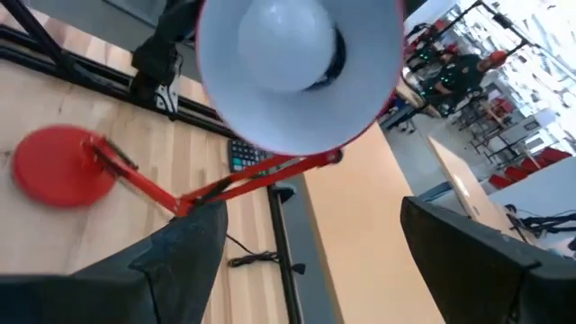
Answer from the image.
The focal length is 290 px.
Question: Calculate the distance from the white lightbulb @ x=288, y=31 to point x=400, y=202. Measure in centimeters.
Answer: 112.9 centimeters

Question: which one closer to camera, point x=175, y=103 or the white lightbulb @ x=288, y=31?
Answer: the white lightbulb @ x=288, y=31

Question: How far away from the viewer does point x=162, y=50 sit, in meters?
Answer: 0.603 meters

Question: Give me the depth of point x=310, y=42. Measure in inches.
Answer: 6.7 inches

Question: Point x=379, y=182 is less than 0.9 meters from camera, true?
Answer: no

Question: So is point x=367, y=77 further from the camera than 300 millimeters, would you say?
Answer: no

